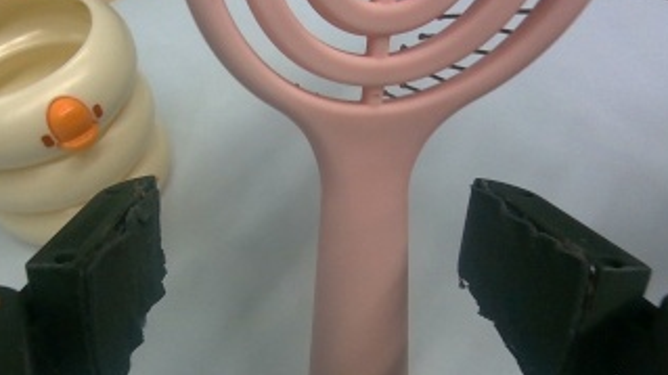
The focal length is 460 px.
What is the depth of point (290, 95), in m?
0.097
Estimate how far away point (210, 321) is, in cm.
21.6
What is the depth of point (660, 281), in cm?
21.3
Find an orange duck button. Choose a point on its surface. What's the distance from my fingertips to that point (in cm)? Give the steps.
Where the fingertips would meet: at (309, 223), depth ≈ 11.4 cm
Orange duck button: at (74, 128), depth ≈ 17.9 cm
Forward = object depth − fingertip depth = 17.9 − 11.4 = 6.5 cm
Right of the fingertips ≈ -8.7 cm
Down from the fingertips ≈ -3.3 cm
Straight-line distance = √(forward² + right² + down²) = √(6.5² + (-8.7)² + (-3.3)²) = 11.4 cm
